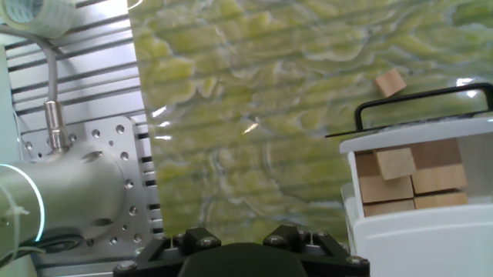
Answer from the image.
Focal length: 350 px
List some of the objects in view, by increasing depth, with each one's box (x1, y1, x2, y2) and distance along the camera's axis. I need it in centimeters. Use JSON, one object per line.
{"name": "white drawer box", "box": [340, 118, 493, 277], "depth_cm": 30.8}
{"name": "wooden block", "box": [375, 148, 416, 180], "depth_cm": 33.0}
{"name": "wooden block", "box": [411, 164, 467, 194], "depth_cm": 34.7}
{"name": "wooden block", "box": [414, 192, 468, 209], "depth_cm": 34.9}
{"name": "wooden block", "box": [411, 138, 462, 169], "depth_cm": 35.1}
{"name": "wooden block", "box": [359, 175, 414, 203], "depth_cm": 36.1}
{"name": "wooden block", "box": [364, 199, 415, 216], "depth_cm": 36.3}
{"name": "wooden block", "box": [376, 68, 406, 98], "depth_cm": 47.3}

